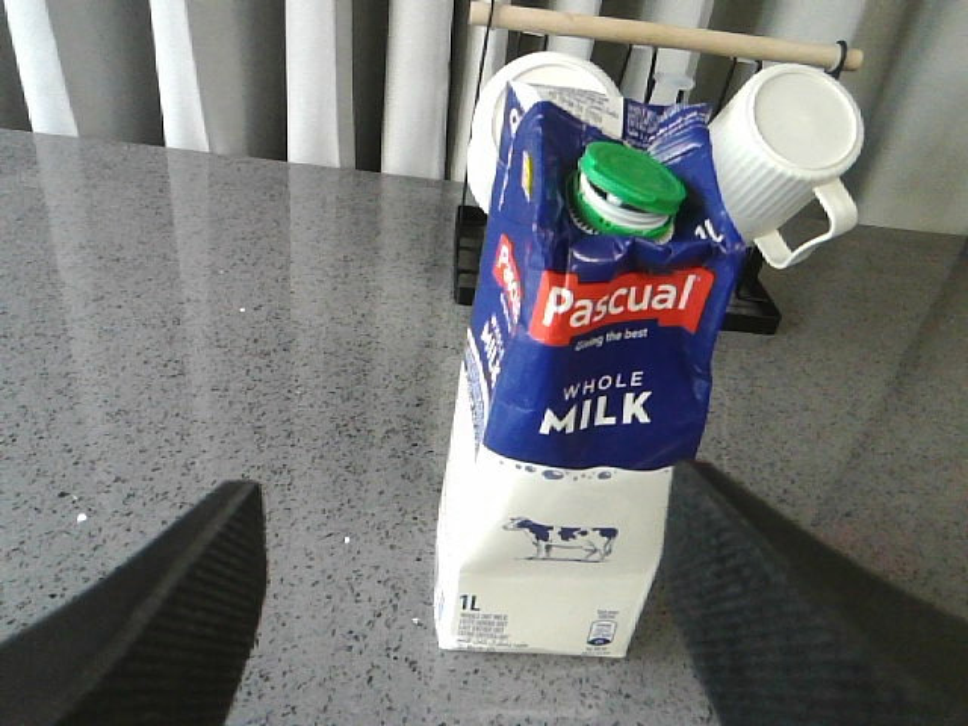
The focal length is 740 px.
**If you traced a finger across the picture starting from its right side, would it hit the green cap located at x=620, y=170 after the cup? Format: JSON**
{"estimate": "yes"}

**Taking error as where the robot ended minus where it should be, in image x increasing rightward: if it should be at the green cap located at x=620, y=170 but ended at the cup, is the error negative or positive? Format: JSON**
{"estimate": "positive"}

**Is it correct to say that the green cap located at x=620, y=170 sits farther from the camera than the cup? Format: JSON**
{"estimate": "no"}

